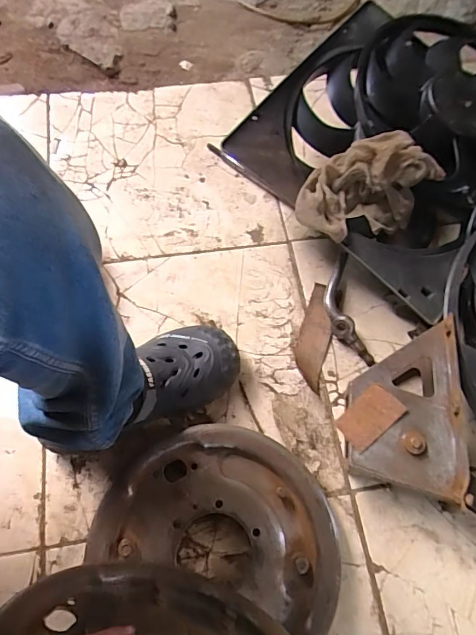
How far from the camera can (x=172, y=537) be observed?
53.2 centimetres

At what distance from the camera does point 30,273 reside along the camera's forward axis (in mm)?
254

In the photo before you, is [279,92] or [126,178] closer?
[279,92]

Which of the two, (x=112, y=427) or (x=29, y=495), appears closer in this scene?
(x=112, y=427)

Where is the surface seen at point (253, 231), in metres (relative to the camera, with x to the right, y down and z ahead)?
(0.026, -0.145, 0.705)

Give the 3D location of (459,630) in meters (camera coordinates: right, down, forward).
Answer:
(0.266, 0.376, 0.504)

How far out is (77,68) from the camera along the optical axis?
2.636 feet

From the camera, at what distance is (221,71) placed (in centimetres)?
80.2

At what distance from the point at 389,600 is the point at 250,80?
0.86m

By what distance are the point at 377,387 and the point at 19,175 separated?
476 mm

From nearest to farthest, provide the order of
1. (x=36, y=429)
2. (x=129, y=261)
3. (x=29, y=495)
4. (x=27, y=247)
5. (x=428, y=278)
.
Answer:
(x=27, y=247), (x=36, y=429), (x=29, y=495), (x=428, y=278), (x=129, y=261)

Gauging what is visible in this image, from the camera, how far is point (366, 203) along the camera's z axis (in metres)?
0.65

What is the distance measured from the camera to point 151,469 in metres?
0.54

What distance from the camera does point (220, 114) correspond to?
0.79m

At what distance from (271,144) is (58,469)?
21.50 inches

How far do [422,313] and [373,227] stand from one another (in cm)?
14.7

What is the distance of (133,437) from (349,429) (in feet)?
0.95

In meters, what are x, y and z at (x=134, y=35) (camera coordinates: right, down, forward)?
(-0.201, -0.548, 0.815)

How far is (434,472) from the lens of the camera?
0.51m

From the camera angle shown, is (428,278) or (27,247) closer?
(27,247)

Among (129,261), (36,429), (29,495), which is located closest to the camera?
(36,429)

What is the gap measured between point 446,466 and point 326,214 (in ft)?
1.21

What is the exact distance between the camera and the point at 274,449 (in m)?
0.54
